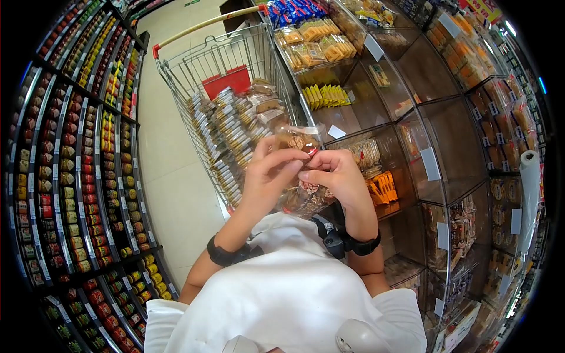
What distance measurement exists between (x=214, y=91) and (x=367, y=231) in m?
0.86

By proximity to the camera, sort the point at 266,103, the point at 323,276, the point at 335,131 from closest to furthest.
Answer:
the point at 323,276
the point at 266,103
the point at 335,131

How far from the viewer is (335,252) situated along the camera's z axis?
29.6 cm

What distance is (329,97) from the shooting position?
0.72 metres

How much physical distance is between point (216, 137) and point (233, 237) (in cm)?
54.9

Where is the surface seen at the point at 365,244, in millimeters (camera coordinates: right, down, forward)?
(142, 108, 266)

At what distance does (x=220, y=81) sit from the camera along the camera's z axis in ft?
2.40

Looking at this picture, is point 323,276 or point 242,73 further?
point 242,73

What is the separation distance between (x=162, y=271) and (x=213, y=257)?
54.22 inches

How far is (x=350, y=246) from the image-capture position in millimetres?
281

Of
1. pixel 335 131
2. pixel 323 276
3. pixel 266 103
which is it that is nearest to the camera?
pixel 323 276

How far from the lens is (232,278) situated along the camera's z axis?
20.6 cm

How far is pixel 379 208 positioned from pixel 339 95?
526 millimetres

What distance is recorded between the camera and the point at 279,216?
0.41 meters

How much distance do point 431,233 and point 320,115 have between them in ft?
2.27

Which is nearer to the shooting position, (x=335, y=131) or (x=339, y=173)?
(x=339, y=173)

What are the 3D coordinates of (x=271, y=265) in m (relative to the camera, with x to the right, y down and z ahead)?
(-0.014, 0.121, 0.237)

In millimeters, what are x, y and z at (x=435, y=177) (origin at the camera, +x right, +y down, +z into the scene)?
(437, -9, 374)

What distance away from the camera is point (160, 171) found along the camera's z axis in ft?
4.88

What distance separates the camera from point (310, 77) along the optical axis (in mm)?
705

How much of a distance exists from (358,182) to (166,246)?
1.64 metres

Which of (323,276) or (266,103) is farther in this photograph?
(266,103)

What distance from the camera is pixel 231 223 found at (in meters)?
0.25
